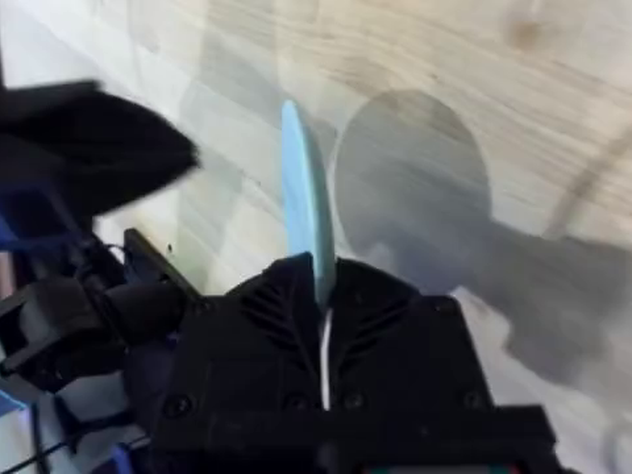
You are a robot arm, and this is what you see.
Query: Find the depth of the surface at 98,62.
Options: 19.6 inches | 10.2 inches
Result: 19.6 inches
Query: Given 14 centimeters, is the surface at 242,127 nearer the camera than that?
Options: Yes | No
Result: No
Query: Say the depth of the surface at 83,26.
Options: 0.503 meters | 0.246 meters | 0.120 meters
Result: 0.503 meters
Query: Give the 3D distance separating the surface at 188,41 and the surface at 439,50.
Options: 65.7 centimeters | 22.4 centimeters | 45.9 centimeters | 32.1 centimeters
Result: 22.4 centimeters
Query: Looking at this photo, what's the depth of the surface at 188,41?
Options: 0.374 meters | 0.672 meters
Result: 0.374 meters
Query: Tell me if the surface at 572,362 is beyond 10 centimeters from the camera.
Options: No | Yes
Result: Yes
